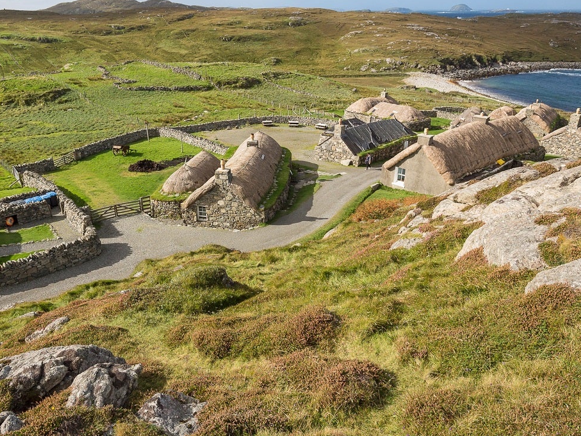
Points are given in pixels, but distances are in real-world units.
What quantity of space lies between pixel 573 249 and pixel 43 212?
35685 millimetres

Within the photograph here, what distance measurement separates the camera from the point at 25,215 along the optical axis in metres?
31.8

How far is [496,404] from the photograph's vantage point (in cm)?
939

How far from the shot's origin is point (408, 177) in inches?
1493

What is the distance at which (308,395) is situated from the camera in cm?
1056

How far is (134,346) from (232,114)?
63878mm

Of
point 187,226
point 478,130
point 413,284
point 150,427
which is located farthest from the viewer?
point 478,130

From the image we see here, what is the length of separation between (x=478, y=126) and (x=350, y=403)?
3890 cm

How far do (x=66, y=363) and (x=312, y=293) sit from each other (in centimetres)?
978

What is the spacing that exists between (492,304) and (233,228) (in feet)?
75.9

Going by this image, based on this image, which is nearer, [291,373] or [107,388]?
[107,388]

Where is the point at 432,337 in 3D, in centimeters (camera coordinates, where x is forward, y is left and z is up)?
(1215, -383, -329)

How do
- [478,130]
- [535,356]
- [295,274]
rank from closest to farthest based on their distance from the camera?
1. [535,356]
2. [295,274]
3. [478,130]

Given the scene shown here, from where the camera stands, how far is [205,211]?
109 feet

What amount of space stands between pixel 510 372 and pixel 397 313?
12.7 feet

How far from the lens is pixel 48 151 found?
5279 centimetres

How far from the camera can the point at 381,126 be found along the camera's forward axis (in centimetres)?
5278

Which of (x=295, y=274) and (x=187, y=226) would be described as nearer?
(x=295, y=274)

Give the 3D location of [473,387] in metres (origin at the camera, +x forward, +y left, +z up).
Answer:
(10.18, -4.09, -3.86)

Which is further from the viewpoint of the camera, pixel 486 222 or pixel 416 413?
pixel 486 222

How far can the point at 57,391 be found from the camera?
9979 millimetres

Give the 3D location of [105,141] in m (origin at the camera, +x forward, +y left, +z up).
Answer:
(52.56, 25.51, 10.52)

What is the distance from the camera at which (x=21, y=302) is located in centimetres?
2187
